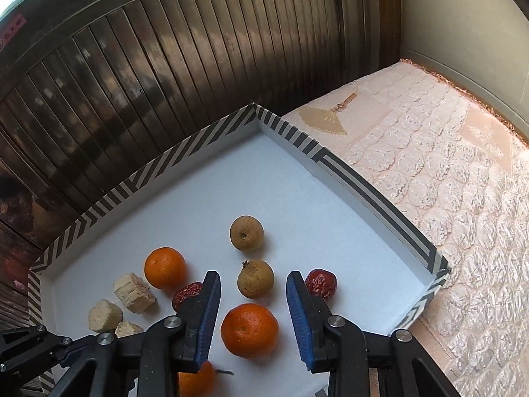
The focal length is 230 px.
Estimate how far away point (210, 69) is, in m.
0.268
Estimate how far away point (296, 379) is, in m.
0.115
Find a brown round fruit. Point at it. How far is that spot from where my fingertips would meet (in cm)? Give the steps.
Where the fingertips would meet: at (251, 283), depth ≈ 12.9 cm
Brown round fruit: at (246, 232), depth ≈ 15.2 cm
Forward = object depth - fingertip depth = 15.2 - 12.9 = 2.3 cm
Right of the fingertips ≈ -0.3 cm
Down from the fingertips ≈ -2.9 cm
Distance = sqrt(forward^2 + right^2 + down^2) = sqrt(2.3^2 + (-0.3)^2 + (-2.9)^2) = 3.7 cm
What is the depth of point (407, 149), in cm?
18.8
